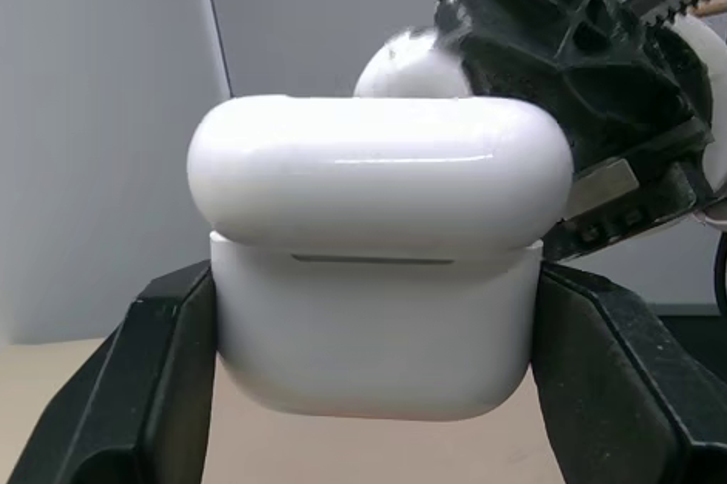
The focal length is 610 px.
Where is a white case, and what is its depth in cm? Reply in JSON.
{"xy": [375, 270], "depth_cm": 8.7}
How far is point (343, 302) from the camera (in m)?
0.089
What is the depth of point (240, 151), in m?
0.075
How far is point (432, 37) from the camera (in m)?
0.093
